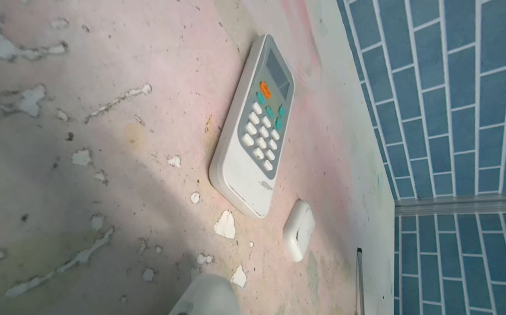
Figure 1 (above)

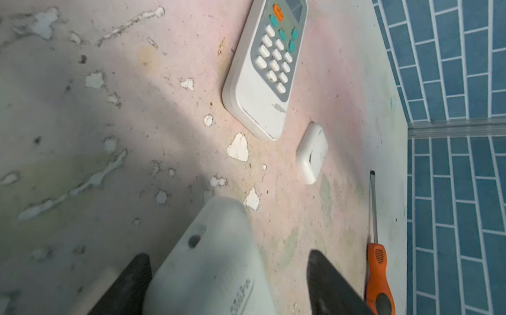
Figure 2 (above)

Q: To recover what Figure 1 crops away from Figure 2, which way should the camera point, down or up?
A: Down.
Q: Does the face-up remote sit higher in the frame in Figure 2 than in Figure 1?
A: Yes.
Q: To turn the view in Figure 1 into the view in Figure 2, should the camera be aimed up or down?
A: Down.
